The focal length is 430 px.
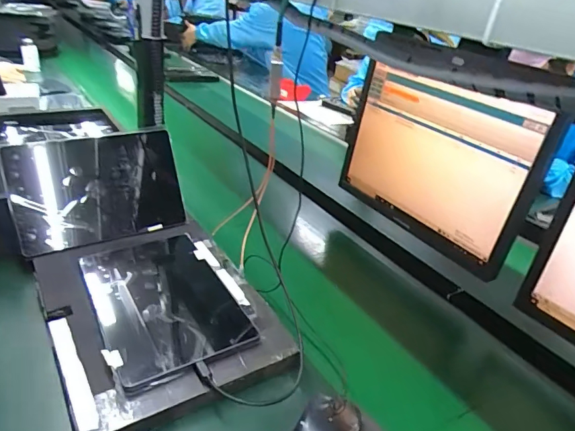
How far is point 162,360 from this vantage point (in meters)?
0.474

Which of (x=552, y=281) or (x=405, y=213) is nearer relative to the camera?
(x=552, y=281)

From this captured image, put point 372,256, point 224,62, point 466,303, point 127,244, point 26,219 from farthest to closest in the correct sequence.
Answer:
point 224,62 > point 372,256 > point 466,303 > point 127,244 > point 26,219

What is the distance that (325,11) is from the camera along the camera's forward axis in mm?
454

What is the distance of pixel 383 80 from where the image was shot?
797 millimetres

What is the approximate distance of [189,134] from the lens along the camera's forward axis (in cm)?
118.7

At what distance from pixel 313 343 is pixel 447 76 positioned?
36.3cm

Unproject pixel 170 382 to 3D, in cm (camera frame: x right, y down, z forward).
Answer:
(-12.7, 18.0, 46.6)

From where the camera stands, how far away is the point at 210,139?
1.182 metres

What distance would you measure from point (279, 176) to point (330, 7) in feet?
1.853

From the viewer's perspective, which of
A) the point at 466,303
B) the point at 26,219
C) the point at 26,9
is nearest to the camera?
the point at 26,219

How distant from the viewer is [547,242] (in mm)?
605

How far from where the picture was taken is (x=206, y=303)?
57.1cm

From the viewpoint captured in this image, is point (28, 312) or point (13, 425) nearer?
point (13, 425)

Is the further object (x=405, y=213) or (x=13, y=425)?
(x=405, y=213)

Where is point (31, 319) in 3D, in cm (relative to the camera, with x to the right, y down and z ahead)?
(-32.3, 13.1, 53.9)

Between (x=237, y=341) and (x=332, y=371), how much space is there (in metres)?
0.133

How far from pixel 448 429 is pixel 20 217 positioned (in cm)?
61.9

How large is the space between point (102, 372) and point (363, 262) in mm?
550

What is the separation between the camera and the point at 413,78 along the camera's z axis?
0.738 metres

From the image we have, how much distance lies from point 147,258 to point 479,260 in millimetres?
516

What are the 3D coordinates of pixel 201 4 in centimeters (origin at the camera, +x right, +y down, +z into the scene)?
(-46.8, -114.3, 233.9)

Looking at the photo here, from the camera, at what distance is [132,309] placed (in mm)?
544
